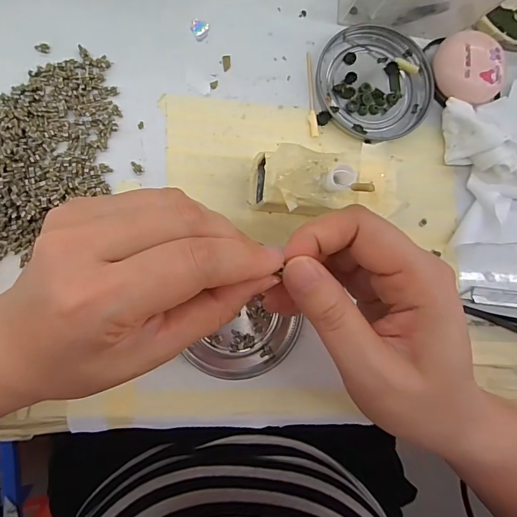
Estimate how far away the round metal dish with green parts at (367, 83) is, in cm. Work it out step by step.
Edges: (314, 84), (434, 85)
Actual size ≈ 8.1 cm
Size in pixels = sqrt((434 - 314)^2 + (85 - 84)^2) = 120 px
Focal length ≈ 400 px
Distance = focal length * actual size / size in pixels = 400 * 8.1 / 120 = 27.0 cm
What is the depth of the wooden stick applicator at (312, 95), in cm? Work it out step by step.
Edges: (307, 52), (315, 138)
Actual size ≈ 5.7 cm
Size in pixels = sqrt((315 - 307)^2 + (138 - 52)^2) = 86 px
Distance = focal length * actual size / size in pixels = 400 * 5.7 / 86 = 26.5 cm
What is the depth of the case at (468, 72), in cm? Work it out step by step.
Edges: (471, 29), (471, 105)
Actual size ≈ 5.1 cm
Size in pixels = 105 - 29 = 76 px
Distance = focal length * actual size / size in pixels = 400 * 5.1 / 76 = 26.8 cm
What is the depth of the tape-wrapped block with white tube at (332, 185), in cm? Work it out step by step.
Edges: (252, 177), (396, 182)
Actual size ≈ 8.6 cm
Size in pixels = sqrt((396 - 252)^2 + (182 - 177)^2) = 144 px
Distance = focal length * actual size / size in pixels = 400 * 8.6 / 144 = 23.9 cm
